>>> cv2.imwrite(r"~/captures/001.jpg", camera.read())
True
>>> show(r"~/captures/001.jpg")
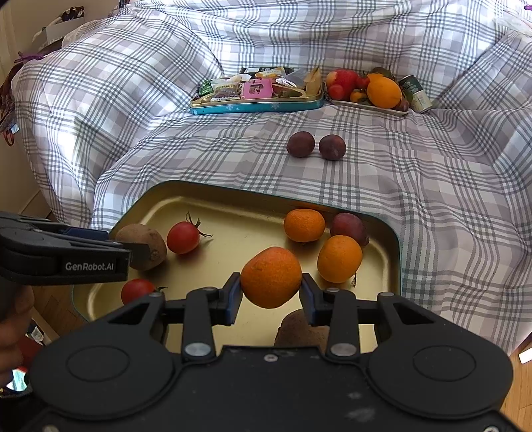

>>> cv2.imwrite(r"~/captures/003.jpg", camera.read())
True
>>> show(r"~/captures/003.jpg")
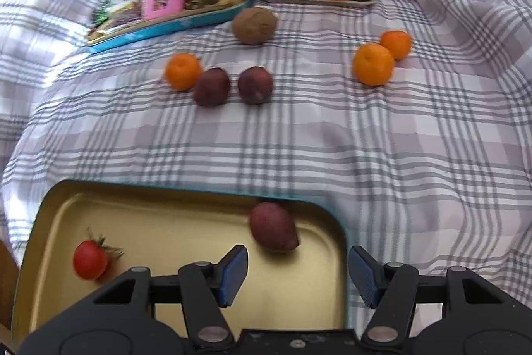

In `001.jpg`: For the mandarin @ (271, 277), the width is 3.4 cm.
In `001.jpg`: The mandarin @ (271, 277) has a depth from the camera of 12.1 cm.
